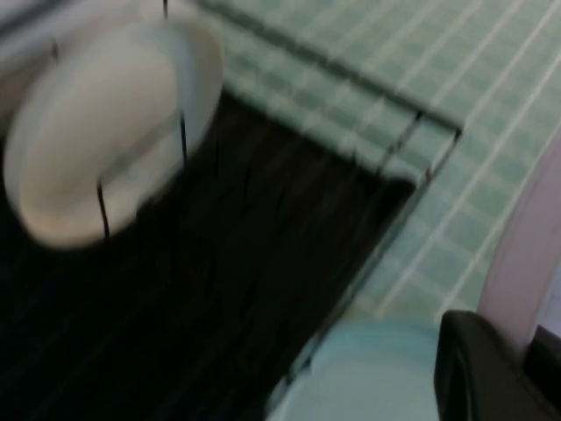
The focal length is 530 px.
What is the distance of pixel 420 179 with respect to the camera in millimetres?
574

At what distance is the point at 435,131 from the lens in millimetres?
619

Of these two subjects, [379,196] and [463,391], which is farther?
[379,196]

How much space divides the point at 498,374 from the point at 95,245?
0.423 meters

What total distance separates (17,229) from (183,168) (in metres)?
0.154

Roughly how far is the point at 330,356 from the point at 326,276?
3.02 inches

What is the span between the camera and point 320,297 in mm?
471

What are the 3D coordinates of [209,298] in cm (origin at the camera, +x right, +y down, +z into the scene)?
(-6.2, 7.1, 45.4)

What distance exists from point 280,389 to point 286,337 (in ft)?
0.144

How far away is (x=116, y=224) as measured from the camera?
1.552 feet

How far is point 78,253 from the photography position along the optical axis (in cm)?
45.5

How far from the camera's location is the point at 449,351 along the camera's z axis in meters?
0.110

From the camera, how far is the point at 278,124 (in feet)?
1.892

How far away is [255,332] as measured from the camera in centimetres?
44.3

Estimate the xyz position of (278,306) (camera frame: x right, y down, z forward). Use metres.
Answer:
(-0.004, 0.078, 0.459)

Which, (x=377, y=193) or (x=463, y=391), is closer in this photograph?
(x=463, y=391)

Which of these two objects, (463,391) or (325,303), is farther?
(325,303)

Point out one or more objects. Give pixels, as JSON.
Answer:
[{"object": "cream-white plate", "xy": [109, 127]}]
